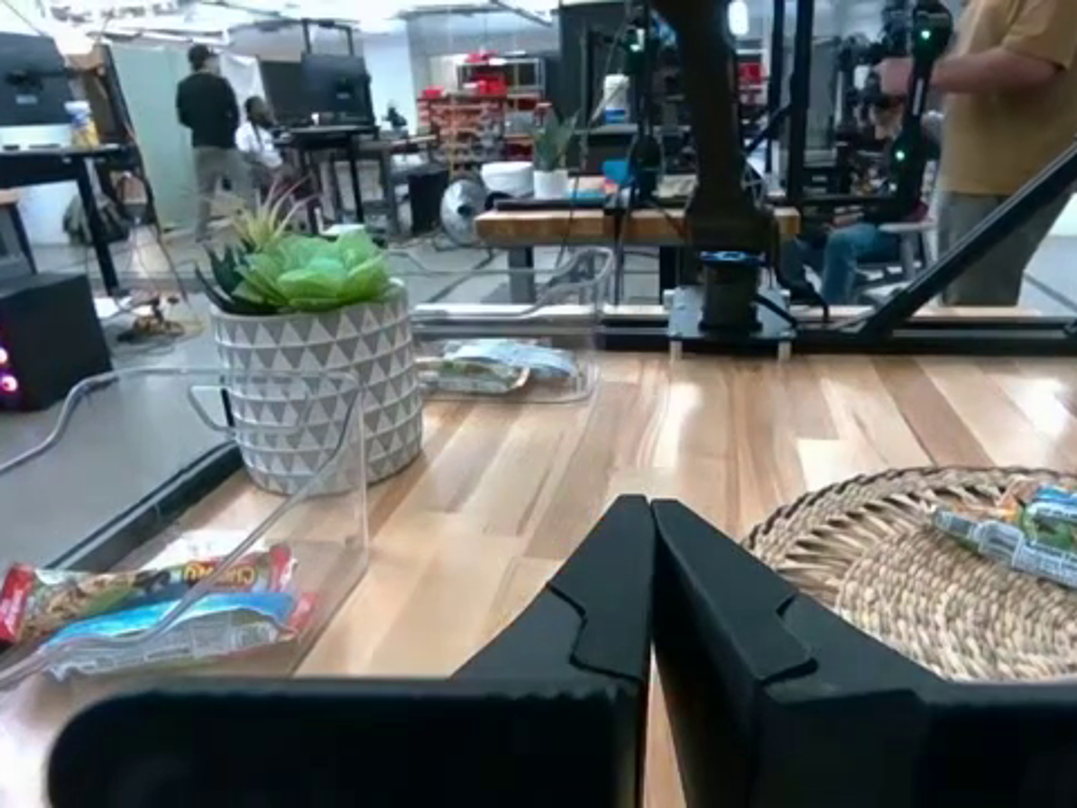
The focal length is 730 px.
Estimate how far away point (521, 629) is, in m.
0.066
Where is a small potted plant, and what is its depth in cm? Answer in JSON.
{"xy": [310, 304], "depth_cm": 45.9}
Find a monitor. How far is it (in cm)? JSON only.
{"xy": [7, 75], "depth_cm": 364.4}
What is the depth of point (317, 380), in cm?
46.9
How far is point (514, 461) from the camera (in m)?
0.540
